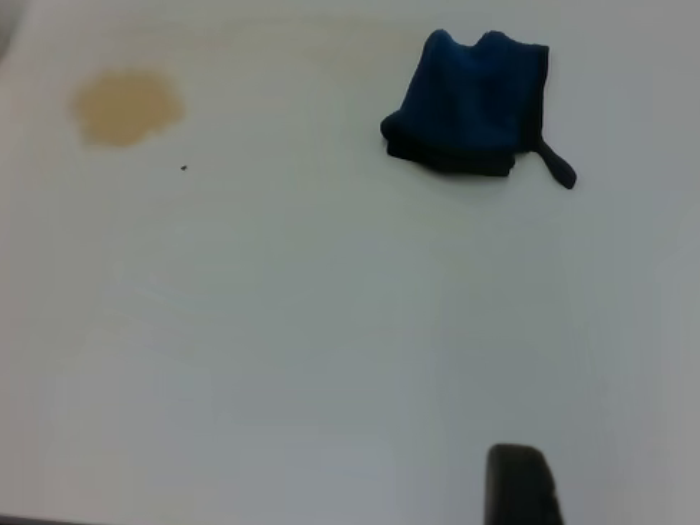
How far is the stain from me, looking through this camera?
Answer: I'd estimate 62.7 cm.
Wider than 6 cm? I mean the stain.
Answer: yes
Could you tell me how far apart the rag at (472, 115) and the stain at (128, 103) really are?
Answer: I'd say 24.5 cm.
